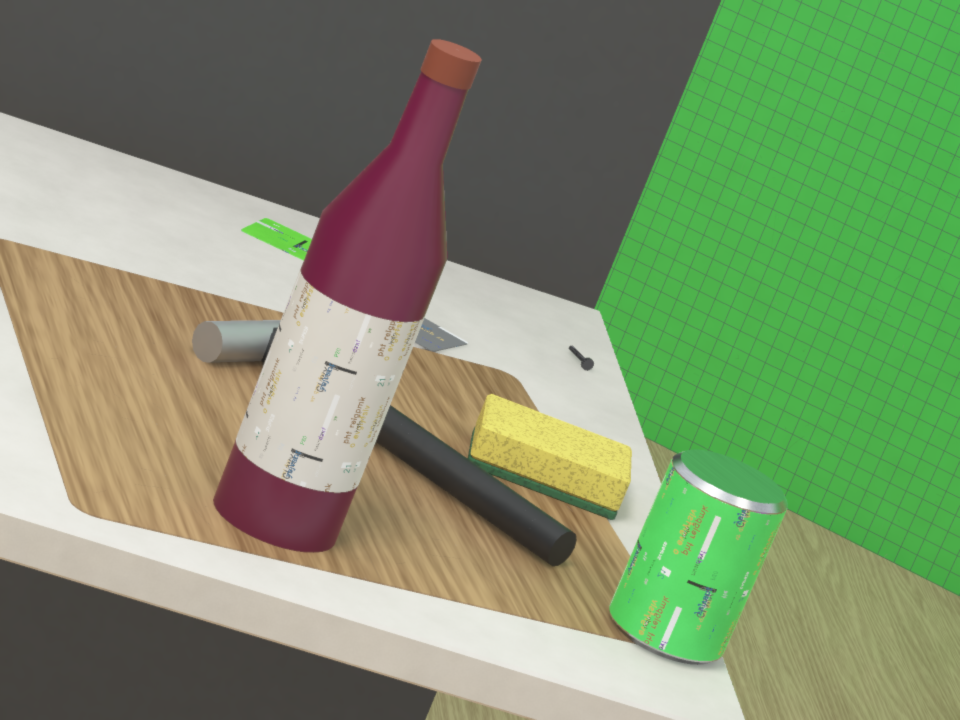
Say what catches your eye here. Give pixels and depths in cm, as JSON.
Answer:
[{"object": "bottle", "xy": [348, 327], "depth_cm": 190.7}, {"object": "can", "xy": [697, 557], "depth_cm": 198.8}]

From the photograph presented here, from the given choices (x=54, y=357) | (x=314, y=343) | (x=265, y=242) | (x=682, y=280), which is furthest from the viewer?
(x=682, y=280)

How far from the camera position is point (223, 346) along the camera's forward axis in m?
2.18

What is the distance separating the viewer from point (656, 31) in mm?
2610

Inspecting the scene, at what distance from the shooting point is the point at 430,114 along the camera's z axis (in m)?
1.89

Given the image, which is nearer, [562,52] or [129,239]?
[129,239]

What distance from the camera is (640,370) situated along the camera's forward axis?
176.68 inches

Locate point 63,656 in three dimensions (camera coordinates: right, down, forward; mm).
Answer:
(-337, 240, 2753)

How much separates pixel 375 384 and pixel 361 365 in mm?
17

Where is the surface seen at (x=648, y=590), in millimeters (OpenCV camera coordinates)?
(99, 136, 2004)

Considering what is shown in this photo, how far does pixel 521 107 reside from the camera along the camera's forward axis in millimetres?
2622

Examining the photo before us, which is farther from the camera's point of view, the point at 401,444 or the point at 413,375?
the point at 413,375

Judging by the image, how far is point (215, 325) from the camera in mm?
2178

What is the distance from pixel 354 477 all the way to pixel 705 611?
0.737 ft

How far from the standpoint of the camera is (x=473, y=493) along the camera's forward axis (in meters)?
2.10

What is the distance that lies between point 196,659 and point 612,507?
2.201 ft

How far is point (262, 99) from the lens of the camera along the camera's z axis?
8.533 feet

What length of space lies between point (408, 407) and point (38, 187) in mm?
335
